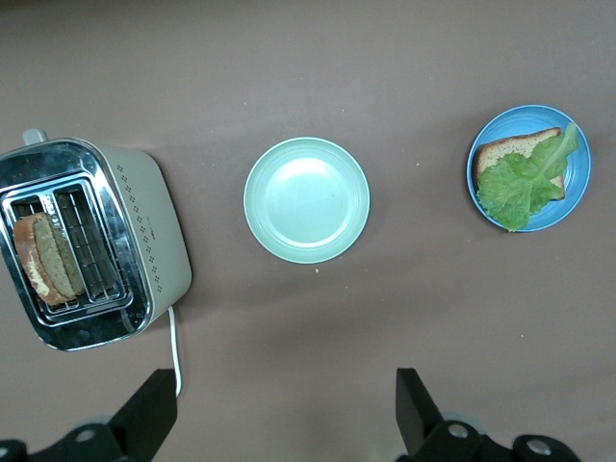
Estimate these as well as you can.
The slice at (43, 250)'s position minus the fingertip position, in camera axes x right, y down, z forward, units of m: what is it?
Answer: [-0.279, -0.045, 0.236]
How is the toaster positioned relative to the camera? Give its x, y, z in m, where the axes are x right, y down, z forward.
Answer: [-0.239, -0.046, 0.427]
